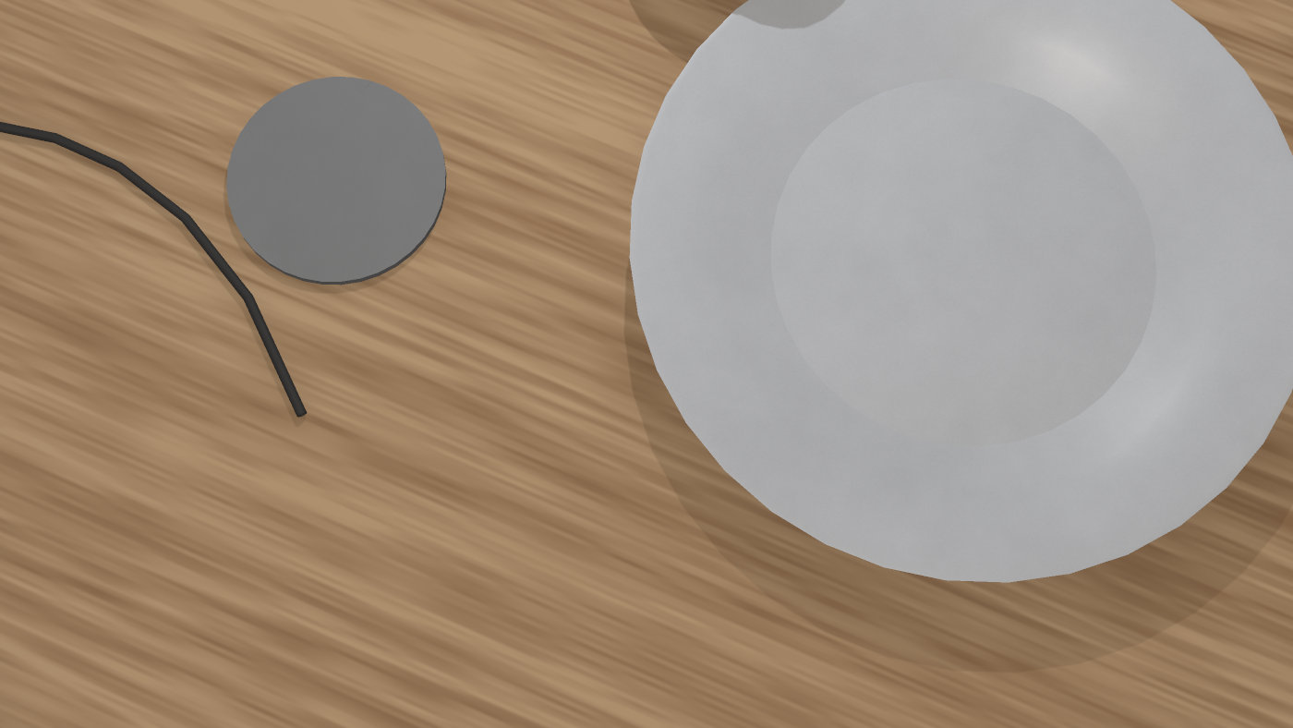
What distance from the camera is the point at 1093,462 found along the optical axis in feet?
2.422

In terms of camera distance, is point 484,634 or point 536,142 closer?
point 484,634

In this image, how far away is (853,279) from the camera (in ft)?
2.501

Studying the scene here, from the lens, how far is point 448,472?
744 mm

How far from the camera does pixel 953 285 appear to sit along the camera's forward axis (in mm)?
762

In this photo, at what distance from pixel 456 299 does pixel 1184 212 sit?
293mm

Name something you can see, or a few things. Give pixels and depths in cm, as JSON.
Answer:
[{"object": "coaster", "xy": [336, 180], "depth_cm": 77.1}]

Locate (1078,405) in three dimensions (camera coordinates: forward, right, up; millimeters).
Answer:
(750, 169, -16)

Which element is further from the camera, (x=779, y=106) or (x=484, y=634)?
(x=779, y=106)

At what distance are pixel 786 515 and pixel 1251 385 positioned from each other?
0.188 metres

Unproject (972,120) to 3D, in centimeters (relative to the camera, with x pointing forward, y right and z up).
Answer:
(78.1, 13.3, 9.9)

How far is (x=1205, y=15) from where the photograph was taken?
2.621 ft

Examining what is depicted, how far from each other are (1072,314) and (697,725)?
0.720ft

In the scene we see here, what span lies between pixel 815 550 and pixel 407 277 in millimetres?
194

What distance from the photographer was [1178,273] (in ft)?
2.501

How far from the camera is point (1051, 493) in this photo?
2.403ft

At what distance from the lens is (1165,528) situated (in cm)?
71.7
